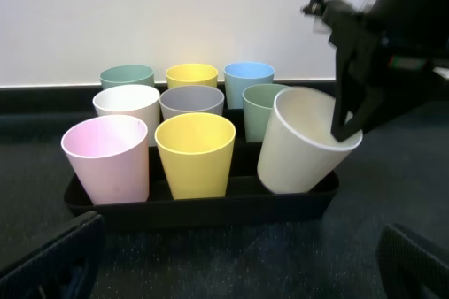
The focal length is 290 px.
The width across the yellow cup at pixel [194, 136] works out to 62 millimetres.
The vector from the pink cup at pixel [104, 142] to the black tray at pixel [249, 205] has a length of 158 millimetres.
